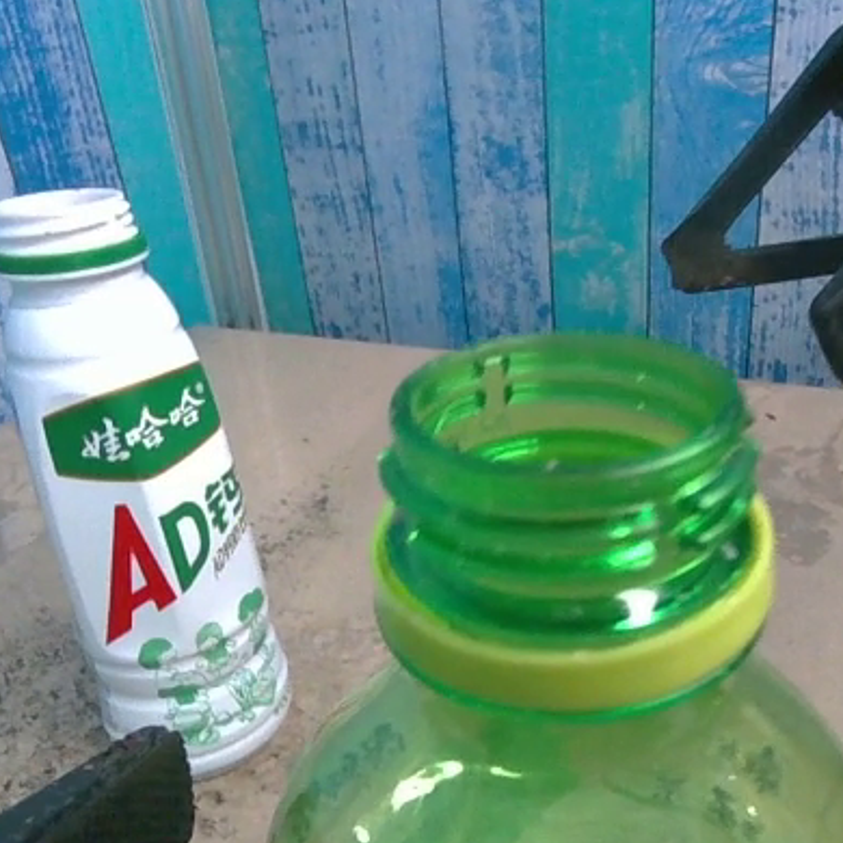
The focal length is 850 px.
Were the white bottle at pixel [137, 485] dragged directly toward the gripper, would it drift right or left in this view?
right
To grab the green bottle at pixel [580, 796] from the side while staying clear of the white bottle at pixel [137, 485], approach from its left or right side, camera's view?
right
